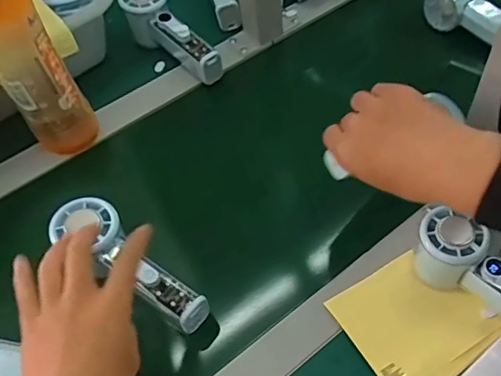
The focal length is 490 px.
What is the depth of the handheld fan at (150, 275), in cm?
42.9
